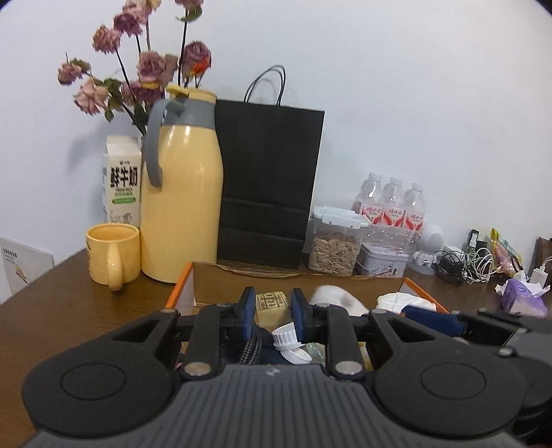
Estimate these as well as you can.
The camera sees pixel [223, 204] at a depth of 0.514m.
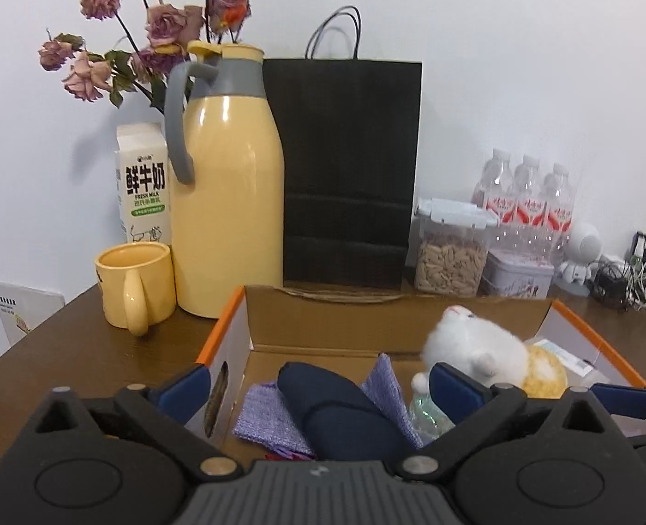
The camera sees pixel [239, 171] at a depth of 0.347m.
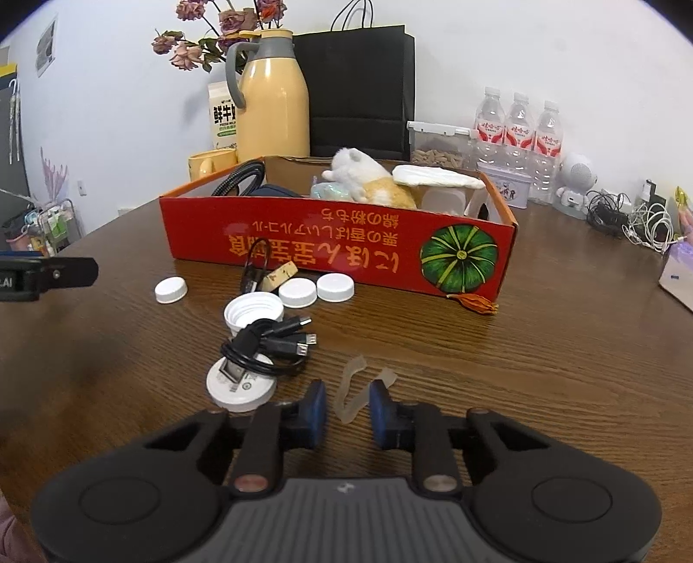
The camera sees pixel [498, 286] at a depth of 0.235m.
